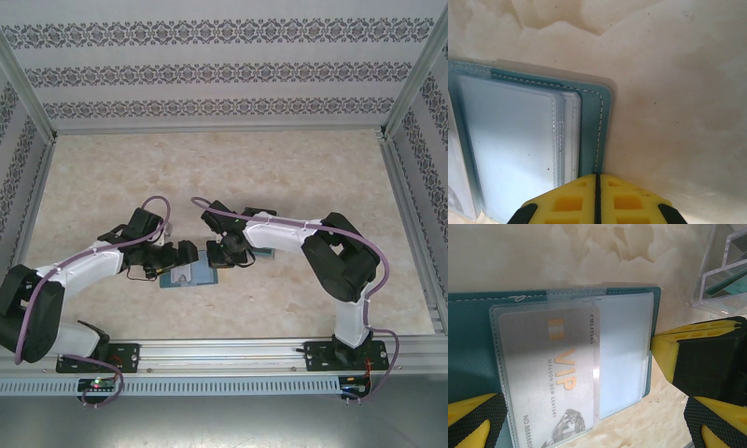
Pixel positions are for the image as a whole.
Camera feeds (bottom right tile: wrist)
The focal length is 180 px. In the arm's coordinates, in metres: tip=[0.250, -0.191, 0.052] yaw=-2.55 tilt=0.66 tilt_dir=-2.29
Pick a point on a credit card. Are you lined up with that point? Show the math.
Credit card: pixel (548, 378)
Spot straight below the gripper: (566, 378)
Error right in the image: about -0.011 m
Error up in the image: about 0.004 m
Image right, in the arm's axes = (cos(yaw), sin(yaw)) = (cos(-2.55), sin(-2.55)) = (-0.830, -0.558)
Image up, in the arm's axes = (-sin(yaw), cos(yaw)) = (0.558, -0.830)
Move = error right * image right + error up * image up = -0.011 * (-0.830, -0.558) + 0.004 * (0.558, -0.830) = (0.011, 0.003) m
Goal = tip + move = (0.250, -0.191) + (0.011, 0.003) = (0.261, -0.188) m
Length of the move = sqrt(0.011^2 + 0.003^2) = 0.011 m
Lined up (within 0.02 m)? 0.011 < 0.02, so yes
